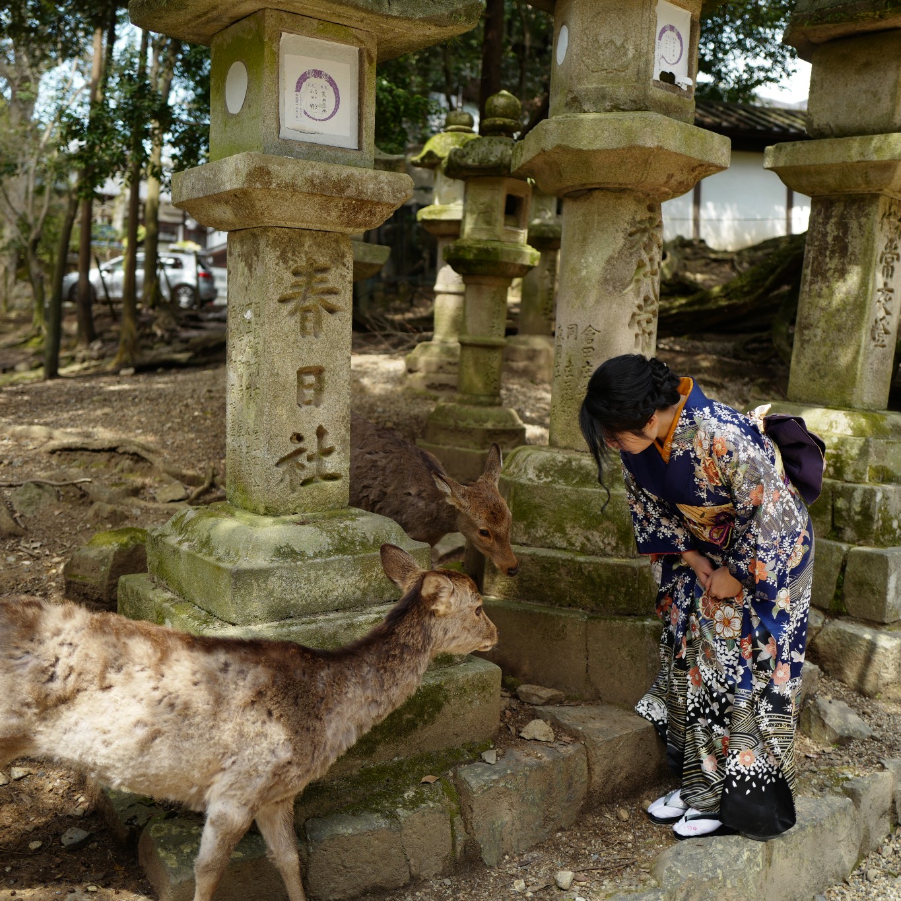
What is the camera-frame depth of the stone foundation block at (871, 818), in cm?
366.0
